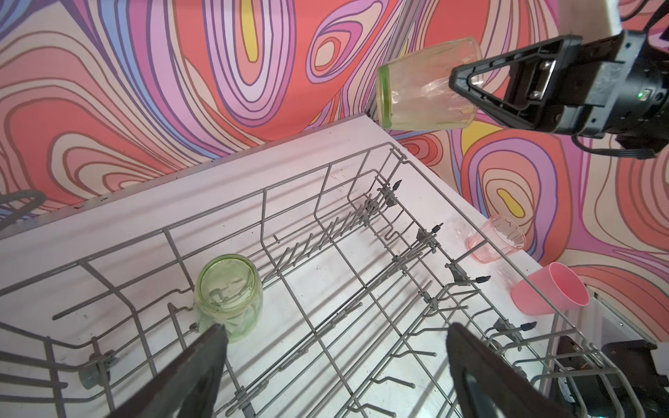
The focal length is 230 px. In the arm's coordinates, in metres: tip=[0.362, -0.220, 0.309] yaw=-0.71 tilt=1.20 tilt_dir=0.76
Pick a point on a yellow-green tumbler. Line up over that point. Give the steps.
Yellow-green tumbler: at (228, 289)
Going straight down, the gripper lands at: (275, 400)
Error right in the image ≈ -0.073 m
Error up in the image ≈ 0.081 m
Image right, in the arm's axes = (cos(yaw), sin(yaw)) = (cos(-0.71), sin(-0.71)) = (0.758, -0.652)
Image up, in the arm's axes = (-sin(yaw), cos(yaw)) = (0.652, 0.758)
Move = error right * image right + error up * image up = -0.073 * (0.758, -0.652) + 0.081 * (0.652, 0.758) = (-0.003, 0.109) m
New position = tip + move = (0.362, -0.220) + (-0.003, 0.109) = (0.359, -0.111) m
Length of the move = sqrt((-0.003)^2 + 0.109^2) = 0.109 m
Already lined up (within 0.02 m)? 0.109 >= 0.02, so no
